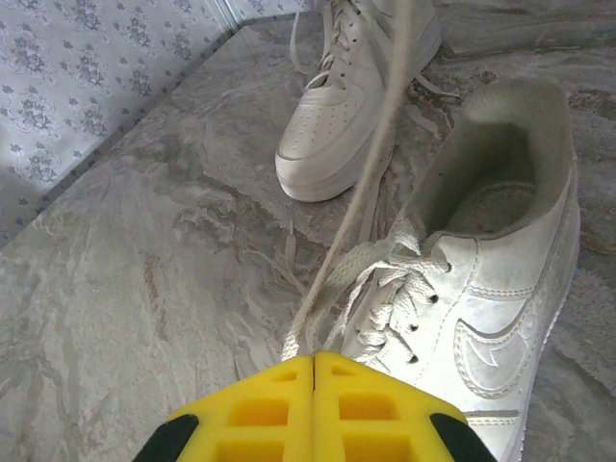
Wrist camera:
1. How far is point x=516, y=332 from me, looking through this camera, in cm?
The depth is 16 cm.
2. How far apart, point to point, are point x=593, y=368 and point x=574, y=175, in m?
~0.10 m
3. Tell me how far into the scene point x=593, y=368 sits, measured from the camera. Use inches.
It's about 8 in away.
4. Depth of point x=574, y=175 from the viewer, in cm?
Approximately 17 cm.
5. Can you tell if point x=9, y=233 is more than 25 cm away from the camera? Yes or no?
yes
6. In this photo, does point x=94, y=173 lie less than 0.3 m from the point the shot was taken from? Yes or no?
no
